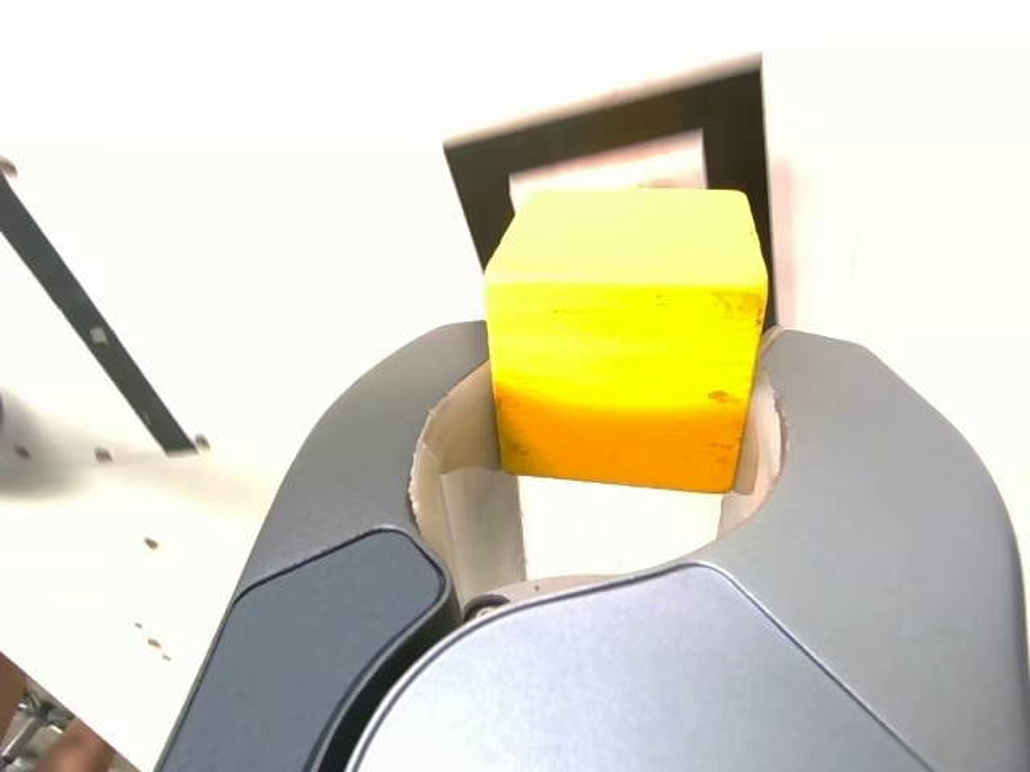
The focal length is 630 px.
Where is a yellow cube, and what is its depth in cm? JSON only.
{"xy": [628, 293], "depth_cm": 8.8}
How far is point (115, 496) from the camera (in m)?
0.341
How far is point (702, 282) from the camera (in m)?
0.085
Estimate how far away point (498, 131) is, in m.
0.197
